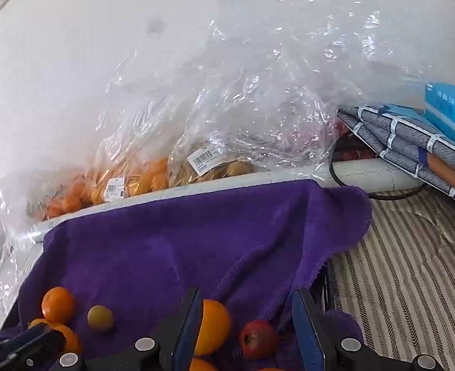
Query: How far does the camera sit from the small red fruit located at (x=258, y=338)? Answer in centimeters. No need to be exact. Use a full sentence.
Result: The image puts the small red fruit located at (x=258, y=338) at a depth of 13cm.
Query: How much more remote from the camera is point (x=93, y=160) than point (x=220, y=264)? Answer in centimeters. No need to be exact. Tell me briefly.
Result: The depth of point (x=93, y=160) exceeds that of point (x=220, y=264) by 23cm.
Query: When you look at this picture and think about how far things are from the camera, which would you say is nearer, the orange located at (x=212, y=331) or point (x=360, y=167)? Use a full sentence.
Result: The orange located at (x=212, y=331) and point (x=360, y=167) differ in depth, and the closer of them is the orange located at (x=212, y=331).
